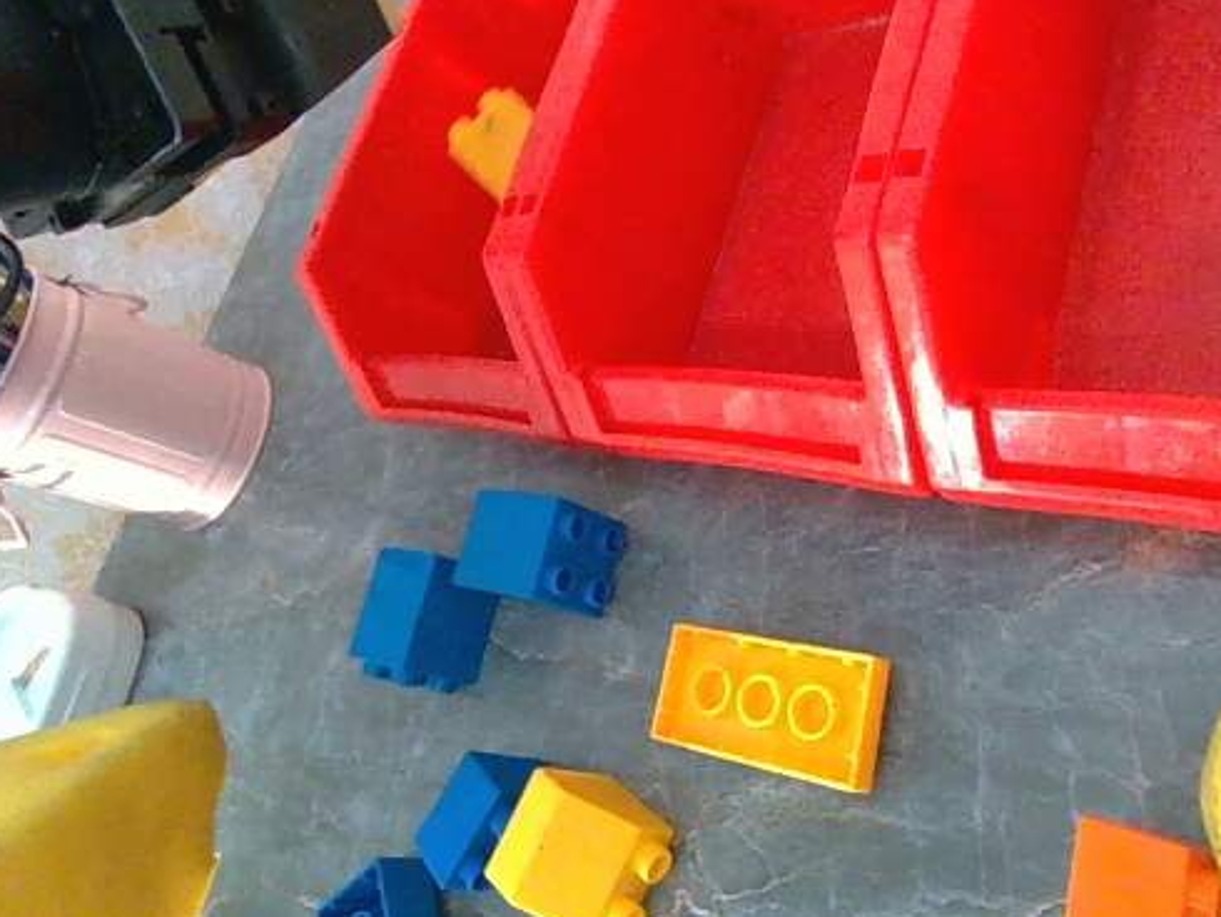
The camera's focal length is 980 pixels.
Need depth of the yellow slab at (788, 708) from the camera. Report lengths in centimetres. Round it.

About 25 cm.

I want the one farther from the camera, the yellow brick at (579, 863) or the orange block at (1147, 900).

The yellow brick.

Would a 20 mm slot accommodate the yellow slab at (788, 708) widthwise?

No.

